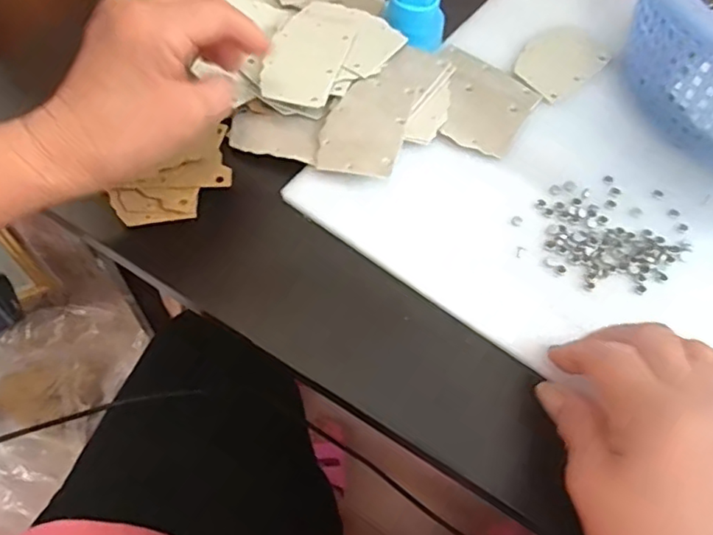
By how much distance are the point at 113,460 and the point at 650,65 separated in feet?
1.797

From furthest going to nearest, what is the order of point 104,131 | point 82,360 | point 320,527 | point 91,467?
point 82,360 > point 320,527 > point 91,467 > point 104,131

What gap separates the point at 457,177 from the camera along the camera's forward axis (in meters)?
0.384

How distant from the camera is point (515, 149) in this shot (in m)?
0.402

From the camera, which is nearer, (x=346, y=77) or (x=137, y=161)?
(x=137, y=161)

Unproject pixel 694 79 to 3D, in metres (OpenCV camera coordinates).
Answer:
(0.212, -0.118, 0.362)

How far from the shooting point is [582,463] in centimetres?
25.2

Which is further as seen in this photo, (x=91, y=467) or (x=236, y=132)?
(x=91, y=467)

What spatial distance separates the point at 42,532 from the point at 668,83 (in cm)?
55.1

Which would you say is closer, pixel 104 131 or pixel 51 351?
pixel 104 131

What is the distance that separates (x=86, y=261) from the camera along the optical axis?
104.4 centimetres

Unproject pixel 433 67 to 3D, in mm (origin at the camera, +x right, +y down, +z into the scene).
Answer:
(56, -145, 420)

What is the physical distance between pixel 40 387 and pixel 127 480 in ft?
1.767

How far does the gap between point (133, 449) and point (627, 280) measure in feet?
1.481

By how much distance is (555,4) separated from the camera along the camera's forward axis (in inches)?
19.49

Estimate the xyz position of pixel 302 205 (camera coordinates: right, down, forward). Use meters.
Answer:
(-0.035, -0.040, 0.373)

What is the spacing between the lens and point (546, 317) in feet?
1.105

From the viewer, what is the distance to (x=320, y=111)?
0.402 metres

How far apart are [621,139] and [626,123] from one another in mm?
17

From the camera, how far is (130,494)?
1.768ft

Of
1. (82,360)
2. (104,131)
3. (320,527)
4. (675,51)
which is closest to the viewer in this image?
(104,131)

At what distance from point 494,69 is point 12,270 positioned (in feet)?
2.739

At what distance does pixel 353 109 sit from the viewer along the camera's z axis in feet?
1.301
